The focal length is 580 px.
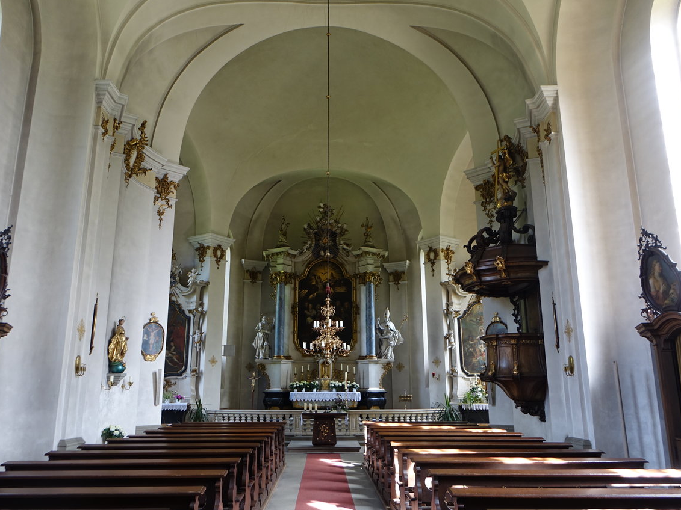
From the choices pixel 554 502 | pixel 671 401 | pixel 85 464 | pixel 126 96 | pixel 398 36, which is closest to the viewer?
pixel 554 502

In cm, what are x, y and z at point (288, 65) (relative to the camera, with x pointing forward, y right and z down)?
(1486, -132, -485)

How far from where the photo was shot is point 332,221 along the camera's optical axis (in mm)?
19677

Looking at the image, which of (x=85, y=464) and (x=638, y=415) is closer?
(x=85, y=464)

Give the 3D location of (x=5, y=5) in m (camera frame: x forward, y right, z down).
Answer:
(7.98, -4.61, -3.44)

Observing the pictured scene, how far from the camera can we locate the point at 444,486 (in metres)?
4.64

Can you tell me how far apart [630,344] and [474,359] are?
30.8 feet

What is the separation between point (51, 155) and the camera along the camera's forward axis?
8510 millimetres

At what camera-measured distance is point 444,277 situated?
56.5ft

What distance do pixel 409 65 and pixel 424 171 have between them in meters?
3.72

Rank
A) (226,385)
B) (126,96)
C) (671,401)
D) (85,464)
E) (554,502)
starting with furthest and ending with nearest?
(226,385) > (126,96) > (671,401) > (85,464) > (554,502)

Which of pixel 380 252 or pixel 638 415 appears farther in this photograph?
pixel 380 252

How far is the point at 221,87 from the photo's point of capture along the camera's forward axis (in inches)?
596

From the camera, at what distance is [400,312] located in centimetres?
1980

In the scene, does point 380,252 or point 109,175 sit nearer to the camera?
point 109,175

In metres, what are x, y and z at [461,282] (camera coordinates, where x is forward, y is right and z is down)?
(10.12, 2.09, 0.48)

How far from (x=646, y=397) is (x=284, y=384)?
1236 cm

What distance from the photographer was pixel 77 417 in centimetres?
833

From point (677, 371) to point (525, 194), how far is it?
4.99 meters

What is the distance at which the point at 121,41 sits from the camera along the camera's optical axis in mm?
9545

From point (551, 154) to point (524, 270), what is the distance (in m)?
1.86

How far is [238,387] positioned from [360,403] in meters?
4.07

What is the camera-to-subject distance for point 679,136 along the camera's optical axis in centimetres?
802
